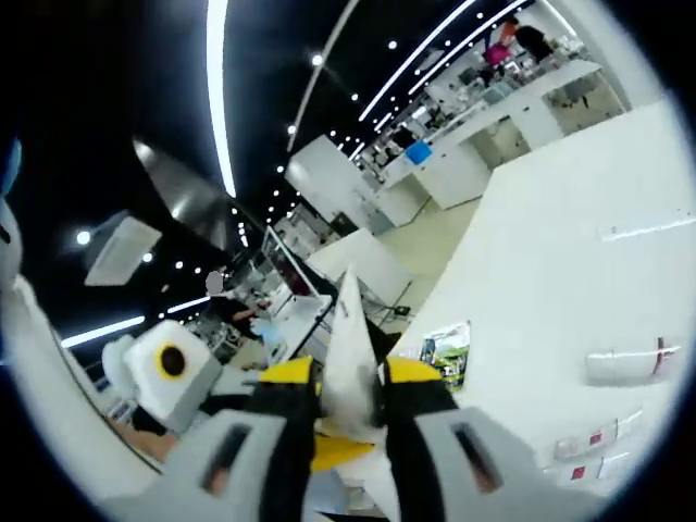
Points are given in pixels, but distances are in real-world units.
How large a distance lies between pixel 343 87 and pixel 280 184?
2.605 metres

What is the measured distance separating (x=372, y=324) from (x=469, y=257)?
1.437 feet

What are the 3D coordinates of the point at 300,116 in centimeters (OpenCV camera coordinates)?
(-82.1, -238.5, 323.9)

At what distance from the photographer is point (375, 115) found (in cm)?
484.9

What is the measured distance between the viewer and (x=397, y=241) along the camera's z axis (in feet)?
11.238

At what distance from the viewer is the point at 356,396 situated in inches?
3.44

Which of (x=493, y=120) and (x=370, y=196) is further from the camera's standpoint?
(x=370, y=196)

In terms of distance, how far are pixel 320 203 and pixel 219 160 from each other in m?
2.661

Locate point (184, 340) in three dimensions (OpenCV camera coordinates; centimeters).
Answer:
(-12.0, 6.0, 12.5)

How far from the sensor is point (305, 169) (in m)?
4.345

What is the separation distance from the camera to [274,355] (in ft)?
1.875

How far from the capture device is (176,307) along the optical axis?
4196 millimetres

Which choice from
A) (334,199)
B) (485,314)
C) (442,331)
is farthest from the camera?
(334,199)

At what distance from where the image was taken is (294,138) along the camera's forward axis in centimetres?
387.3

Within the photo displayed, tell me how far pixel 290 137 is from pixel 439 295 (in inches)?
166.28

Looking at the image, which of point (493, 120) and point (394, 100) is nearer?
point (493, 120)

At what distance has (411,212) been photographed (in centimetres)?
364.0

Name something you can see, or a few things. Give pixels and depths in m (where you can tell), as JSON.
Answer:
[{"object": "table", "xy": [564, 261]}, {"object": "sachet", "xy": [447, 355], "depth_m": 0.380}]
